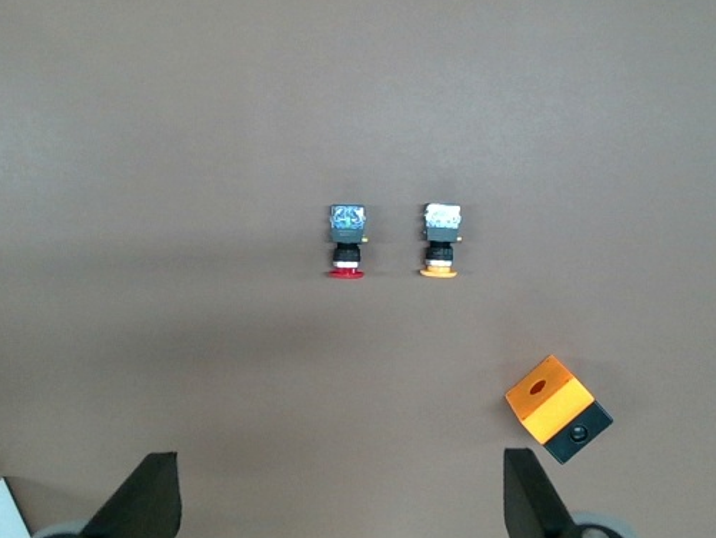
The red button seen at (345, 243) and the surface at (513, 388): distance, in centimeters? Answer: 25.3
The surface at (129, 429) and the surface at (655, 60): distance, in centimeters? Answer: 70.8
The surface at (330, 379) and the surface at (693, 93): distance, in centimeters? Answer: 50.1
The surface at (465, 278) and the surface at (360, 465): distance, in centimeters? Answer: 25.0
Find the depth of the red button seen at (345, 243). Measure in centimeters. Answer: 58.7
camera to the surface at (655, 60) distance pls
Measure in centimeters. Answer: 56.2
